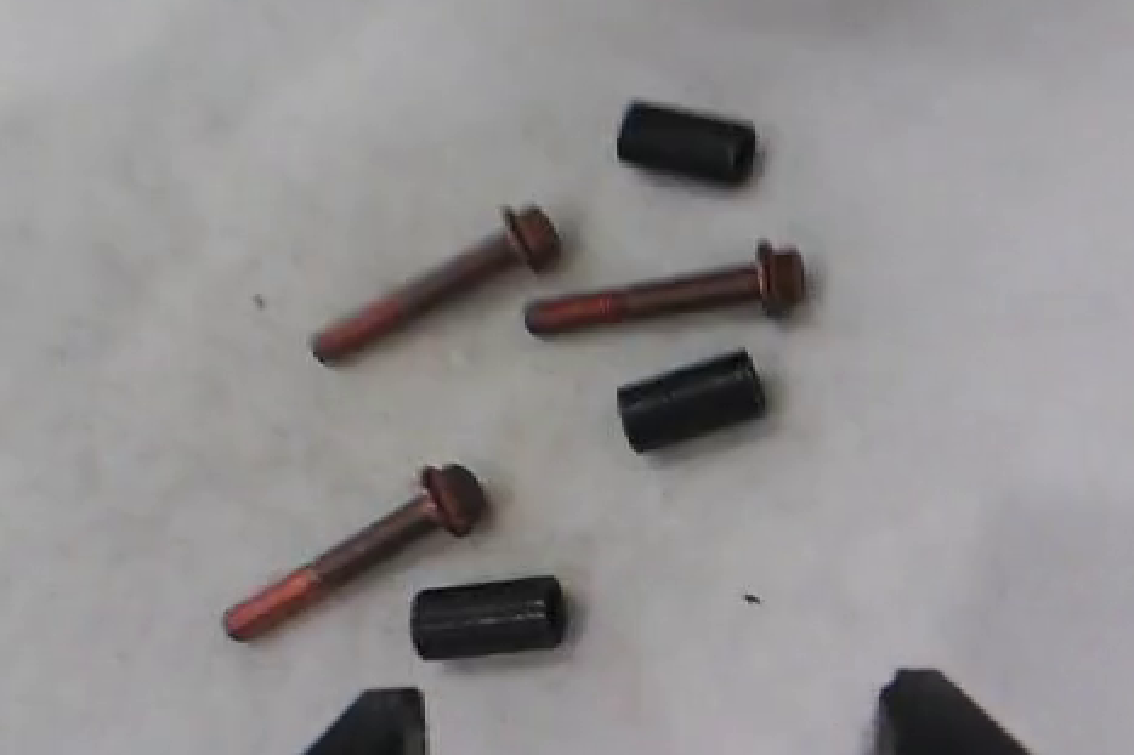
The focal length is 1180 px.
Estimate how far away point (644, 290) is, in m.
0.299
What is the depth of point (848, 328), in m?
0.292
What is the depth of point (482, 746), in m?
0.279
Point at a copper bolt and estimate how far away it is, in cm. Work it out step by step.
Pixel: (450, 501)
Edge pixels: (229, 609), (478, 484)
Size in pixels = √((478 - 229)² + (609 - 484)²) = 279 px
Physical size ≈ 7.1 cm
Distance from the camera = focal length × physical size / size in pixels = 1180 × 7.1 / 279 = 30.0 cm
